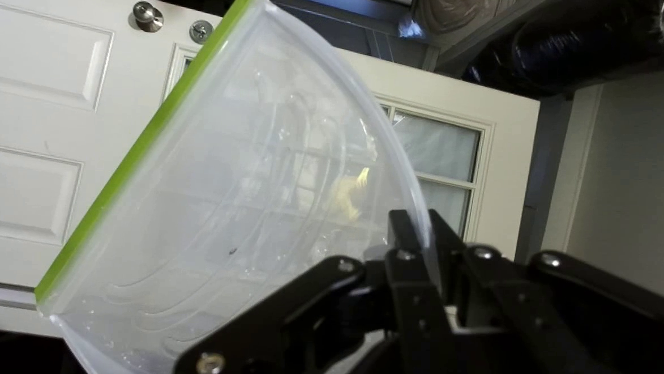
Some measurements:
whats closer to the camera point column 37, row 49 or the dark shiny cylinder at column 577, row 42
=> point column 37, row 49
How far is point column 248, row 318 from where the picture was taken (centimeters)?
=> 9.9cm
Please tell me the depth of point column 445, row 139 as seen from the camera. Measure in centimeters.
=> 128.8cm
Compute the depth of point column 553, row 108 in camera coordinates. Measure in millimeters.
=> 1867mm
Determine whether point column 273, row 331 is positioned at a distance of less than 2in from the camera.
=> nope
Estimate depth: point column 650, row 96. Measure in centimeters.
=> 147.6cm
